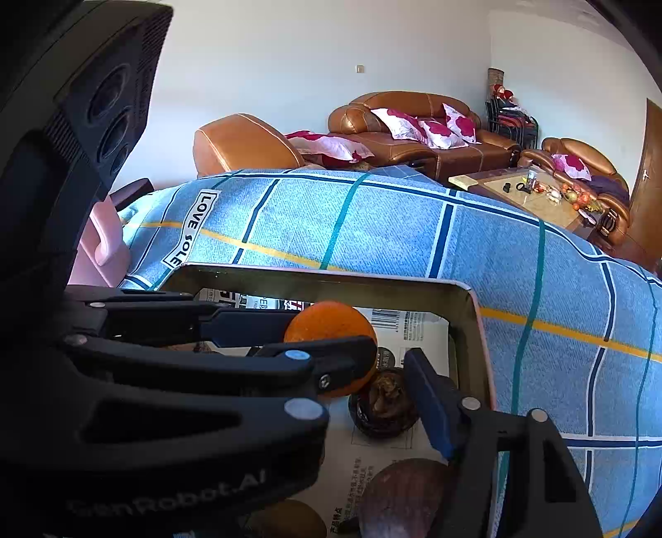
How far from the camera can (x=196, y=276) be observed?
0.561 feet

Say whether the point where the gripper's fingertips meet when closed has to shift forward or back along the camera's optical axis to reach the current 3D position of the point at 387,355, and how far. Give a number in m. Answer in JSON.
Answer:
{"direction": "forward", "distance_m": 0.019}

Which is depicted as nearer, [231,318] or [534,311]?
[231,318]

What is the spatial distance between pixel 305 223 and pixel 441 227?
0.342ft

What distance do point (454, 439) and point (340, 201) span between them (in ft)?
0.584

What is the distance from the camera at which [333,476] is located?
0.101m

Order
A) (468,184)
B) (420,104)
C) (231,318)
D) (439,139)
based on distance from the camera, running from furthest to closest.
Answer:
(420,104)
(439,139)
(468,184)
(231,318)

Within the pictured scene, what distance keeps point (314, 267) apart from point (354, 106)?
89.62 inches

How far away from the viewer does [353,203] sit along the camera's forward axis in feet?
0.625

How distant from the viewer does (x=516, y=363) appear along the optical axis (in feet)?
0.433

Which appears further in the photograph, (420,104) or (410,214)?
(420,104)

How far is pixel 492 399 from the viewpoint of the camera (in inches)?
3.34

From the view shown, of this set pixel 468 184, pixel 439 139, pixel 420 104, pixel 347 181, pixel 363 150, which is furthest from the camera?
pixel 420 104

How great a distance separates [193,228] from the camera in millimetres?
232

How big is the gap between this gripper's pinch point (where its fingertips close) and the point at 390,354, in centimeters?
3.9

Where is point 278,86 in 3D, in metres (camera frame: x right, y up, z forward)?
(-0.456, 1.651, 1.601)

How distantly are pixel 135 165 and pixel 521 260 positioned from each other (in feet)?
7.857

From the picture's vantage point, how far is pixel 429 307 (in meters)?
0.151

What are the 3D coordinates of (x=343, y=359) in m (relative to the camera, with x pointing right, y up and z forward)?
(0.003, -0.026, 0.086)

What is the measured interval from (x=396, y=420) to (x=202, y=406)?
9.4 centimetres

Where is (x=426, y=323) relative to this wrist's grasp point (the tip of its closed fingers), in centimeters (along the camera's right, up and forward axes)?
(5.9, 1.1, 2.7)

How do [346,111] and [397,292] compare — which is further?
[346,111]

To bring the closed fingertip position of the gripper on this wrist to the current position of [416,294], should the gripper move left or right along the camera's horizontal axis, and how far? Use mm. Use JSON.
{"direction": "right", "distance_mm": 47}

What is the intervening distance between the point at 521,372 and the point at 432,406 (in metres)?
0.105

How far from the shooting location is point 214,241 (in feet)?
0.714

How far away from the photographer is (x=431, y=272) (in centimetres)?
16.6

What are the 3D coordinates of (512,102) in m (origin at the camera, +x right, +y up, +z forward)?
(2.386, 2.438, 2.063)
